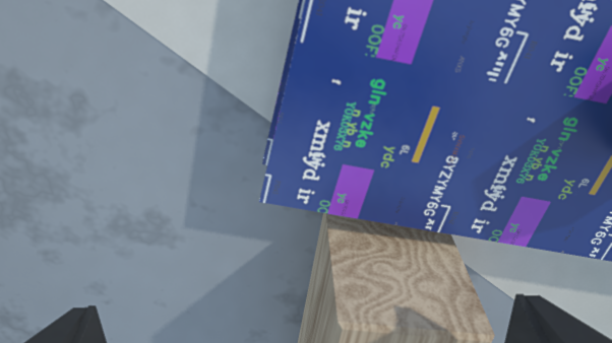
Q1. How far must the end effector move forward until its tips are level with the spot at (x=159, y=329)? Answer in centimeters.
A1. 6.0

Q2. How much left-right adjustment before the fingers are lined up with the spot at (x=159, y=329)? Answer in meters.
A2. 0.055 left

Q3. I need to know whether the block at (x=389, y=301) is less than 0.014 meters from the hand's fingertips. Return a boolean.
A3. false

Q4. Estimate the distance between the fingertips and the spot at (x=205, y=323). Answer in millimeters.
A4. 98

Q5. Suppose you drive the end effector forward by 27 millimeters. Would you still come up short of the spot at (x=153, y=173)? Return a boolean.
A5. true

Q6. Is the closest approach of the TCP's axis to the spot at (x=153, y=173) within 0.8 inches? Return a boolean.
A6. false

